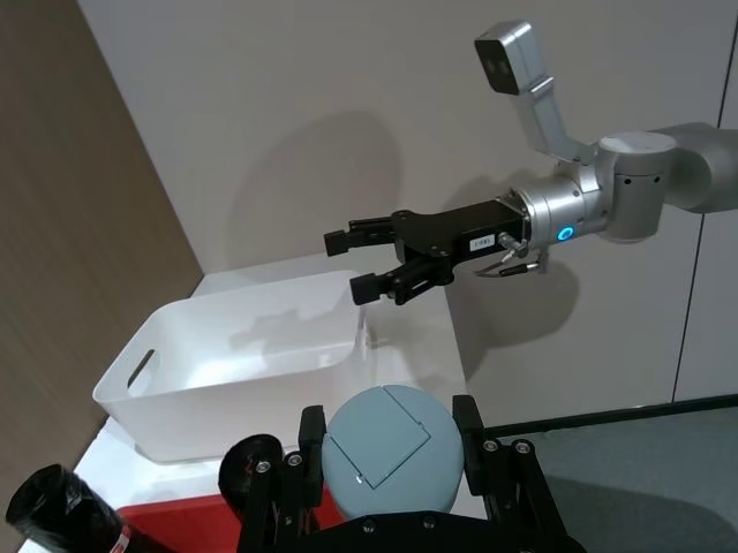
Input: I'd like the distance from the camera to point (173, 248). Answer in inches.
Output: 34.5 inches
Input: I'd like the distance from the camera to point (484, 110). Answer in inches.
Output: 32.4 inches
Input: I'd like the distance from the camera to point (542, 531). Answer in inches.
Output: 4.9 inches
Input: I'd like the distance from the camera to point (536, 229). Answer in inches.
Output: 13.7 inches
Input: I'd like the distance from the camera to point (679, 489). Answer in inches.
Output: 42.4 inches
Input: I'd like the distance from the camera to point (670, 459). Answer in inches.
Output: 45.1 inches
